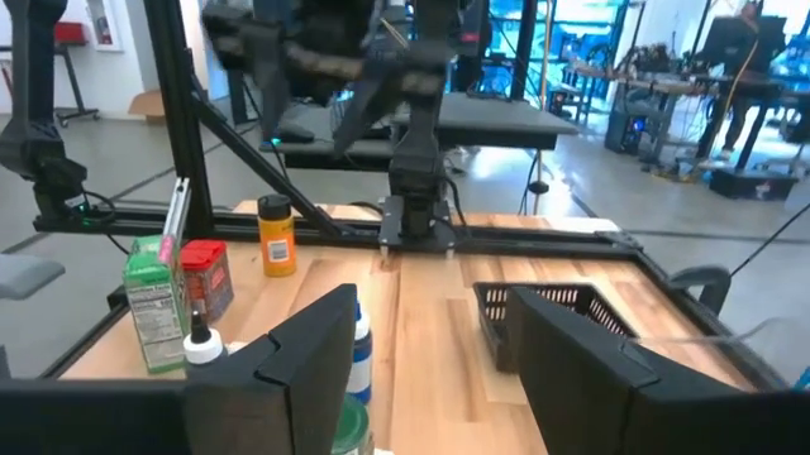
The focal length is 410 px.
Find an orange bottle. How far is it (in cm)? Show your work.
Location: (276, 231)
Edge pixels: (274, 194), (279, 275)
Apparent size = √((279 - 274)² + (275 - 194)²) = 81 px
Physical size ≈ 11.6 cm
Depth = focal length × physical size / apparent size = 410 × 11.6 / 81 = 58.7 cm
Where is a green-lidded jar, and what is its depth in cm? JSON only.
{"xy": [352, 435], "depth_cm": 24.2}
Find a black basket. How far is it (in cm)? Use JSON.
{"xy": [580, 297], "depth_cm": 51.2}
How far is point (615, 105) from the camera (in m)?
4.636
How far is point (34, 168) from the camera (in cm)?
62.7
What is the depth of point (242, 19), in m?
0.288
